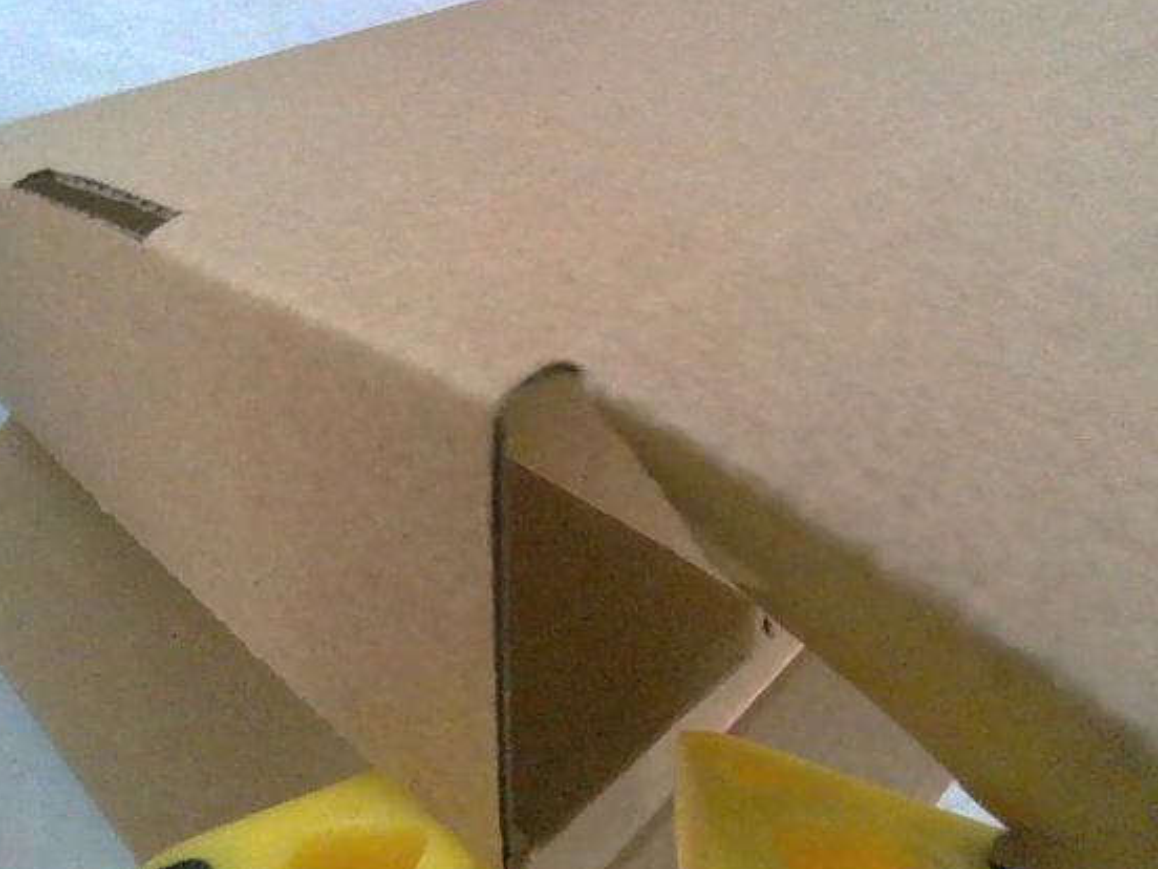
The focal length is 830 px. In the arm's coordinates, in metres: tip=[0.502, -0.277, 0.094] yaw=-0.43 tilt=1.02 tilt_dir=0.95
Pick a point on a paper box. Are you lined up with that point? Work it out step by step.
Paper box: pixel (877, 234)
Where the gripper would land, going straight down: (599, 778)
Offset right in the image ≈ 0.004 m
Offset up in the image ≈ 0.028 m
Image right, in the arm's axes = (cos(yaw), sin(yaw)) = (cos(-0.43), sin(-0.43)) = (0.909, -0.417)
Image up, in the arm's axes = (-sin(yaw), cos(yaw)) = (0.417, 0.909)
Move = offset right * image right + offset up * image up = 0.004 * (0.909, -0.417) + 0.028 * (0.417, 0.909) = (0.015, 0.024) m
Target = tip + move = (0.502, -0.277) + (0.015, 0.024) = (0.517, -0.253) m
Distance to move = sqrt(0.015^2 + 0.024^2) = 0.028 m
Lined up (within 0.02 m)? 0.028 >= 0.02, so no
